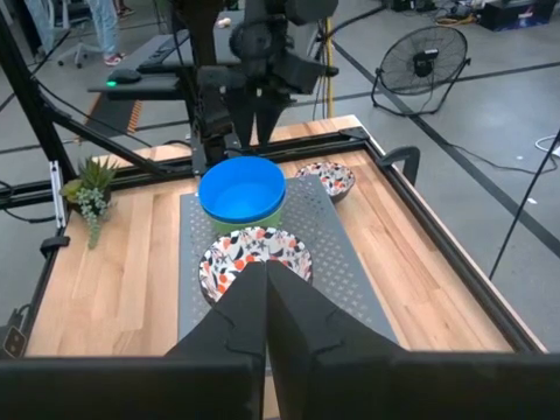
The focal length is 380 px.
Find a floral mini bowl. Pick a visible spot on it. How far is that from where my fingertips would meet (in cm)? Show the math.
Where the fingertips would meet: pixel (266, 277), depth: about 10.9 cm
Floral mini bowl: pixel (257, 244), depth: about 43.4 cm
Ahead = object depth - fingertip depth = 43.4 - 10.9 = 32.5 cm
Right of the fingertips: about 2.1 cm
Down from the fingertips: about 1.8 cm
Distance = sqrt(ahead^2 + right^2 + down^2) = sqrt(32.5^2 + 2.1^2 + 1.8^2) = 32.6 cm
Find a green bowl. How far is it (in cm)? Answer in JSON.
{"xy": [230, 226], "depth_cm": 48.6}
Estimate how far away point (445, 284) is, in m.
0.609
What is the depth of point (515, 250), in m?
1.693
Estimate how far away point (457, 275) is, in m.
0.617
